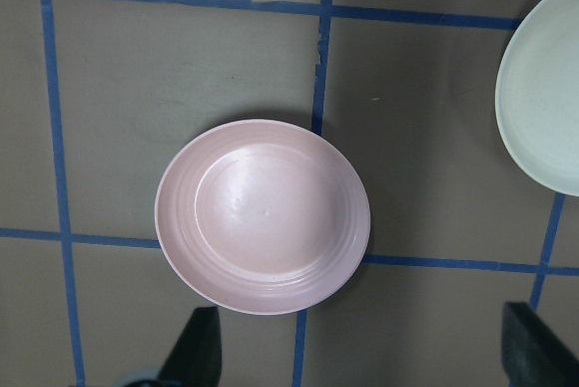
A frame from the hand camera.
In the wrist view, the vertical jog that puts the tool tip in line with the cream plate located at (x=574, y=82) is 87mm up.
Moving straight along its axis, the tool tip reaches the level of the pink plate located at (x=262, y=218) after 294mm.
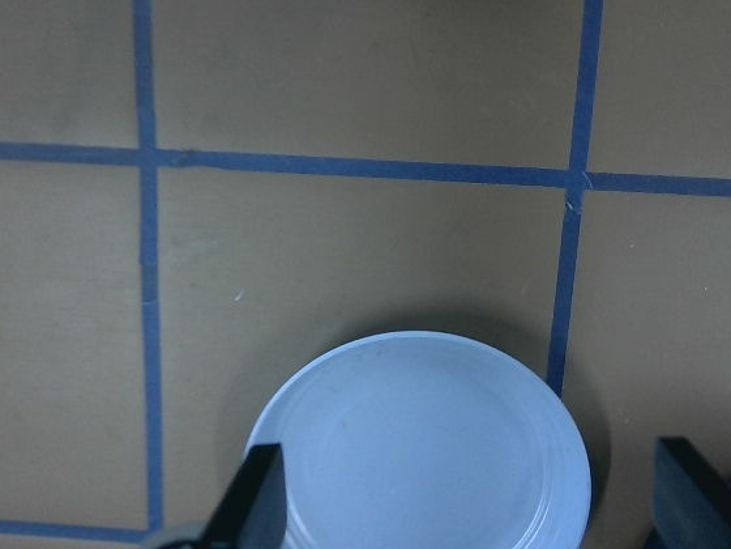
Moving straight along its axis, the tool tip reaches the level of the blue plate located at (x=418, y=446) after 194mm.
